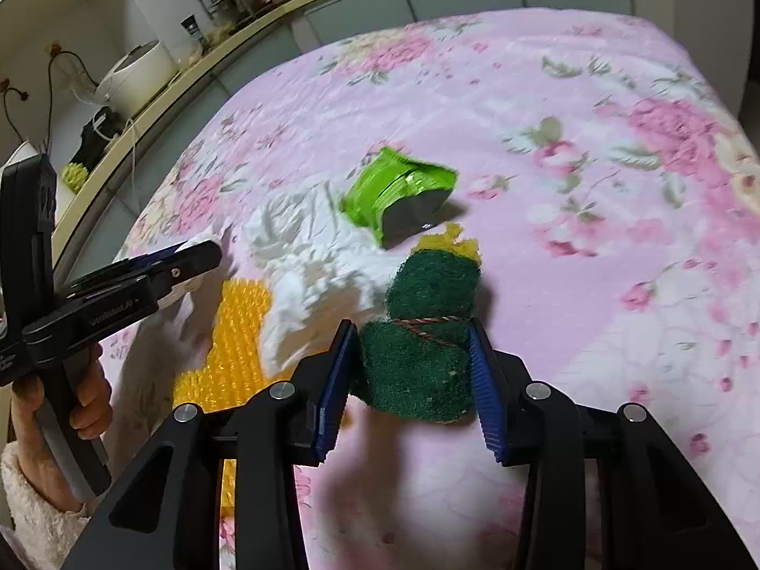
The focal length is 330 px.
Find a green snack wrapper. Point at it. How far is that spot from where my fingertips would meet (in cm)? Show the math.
Where the fingertips would meet: at (413, 340), depth ≈ 12.9 cm
Green snack wrapper: at (397, 194), depth ≈ 15.4 cm
Ahead = object depth - fingertip depth = 15.4 - 12.9 = 2.5 cm
Right of the fingertips ≈ -0.7 cm
Down from the fingertips ≈ -6.2 cm
Straight-line distance = sqrt(ahead^2 + right^2 + down^2) = sqrt(2.5^2 + (-0.7)^2 + (-6.2)^2) = 6.7 cm
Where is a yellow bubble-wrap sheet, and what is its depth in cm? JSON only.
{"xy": [230, 352], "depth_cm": 13.3}
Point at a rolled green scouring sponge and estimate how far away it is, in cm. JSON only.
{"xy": [421, 352], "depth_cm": 10.1}
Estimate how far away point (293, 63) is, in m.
0.42
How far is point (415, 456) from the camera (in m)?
0.10
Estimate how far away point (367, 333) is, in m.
0.11
